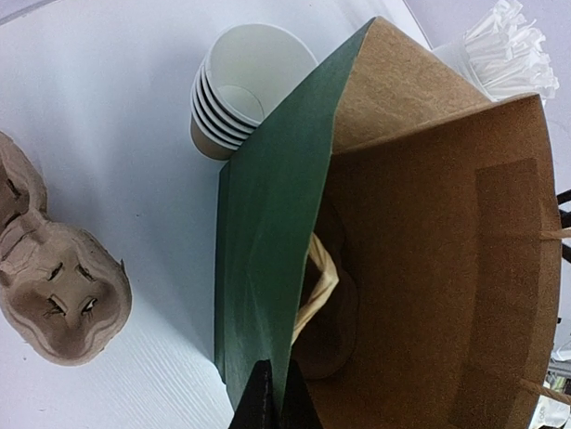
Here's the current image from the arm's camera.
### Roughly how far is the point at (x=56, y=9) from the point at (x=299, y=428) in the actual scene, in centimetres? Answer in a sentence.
Going straight from the point at (x=56, y=9) to the point at (x=299, y=428) covers 45.0 centimetres.

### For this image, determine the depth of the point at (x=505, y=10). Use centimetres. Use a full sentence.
The distance from the camera to the point at (x=505, y=10) comes out to 23.7 centimetres.

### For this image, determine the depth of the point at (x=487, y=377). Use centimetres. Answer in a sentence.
The z-distance from the camera to the point at (x=487, y=377) is 14.4 centimetres.

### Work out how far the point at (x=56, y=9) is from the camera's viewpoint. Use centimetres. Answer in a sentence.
The camera sees the point at (x=56, y=9) at a depth of 25.3 centimetres.

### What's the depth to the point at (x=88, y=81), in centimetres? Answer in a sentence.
The camera is separated from the point at (x=88, y=81) by 27.2 centimetres.

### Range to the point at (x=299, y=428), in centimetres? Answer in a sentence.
The distance between the lens and the point at (x=299, y=428) is 5.9 centimetres.

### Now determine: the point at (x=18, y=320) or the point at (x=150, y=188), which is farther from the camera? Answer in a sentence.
Between the point at (x=18, y=320) and the point at (x=150, y=188), the one lying at greater depth is the point at (x=150, y=188).

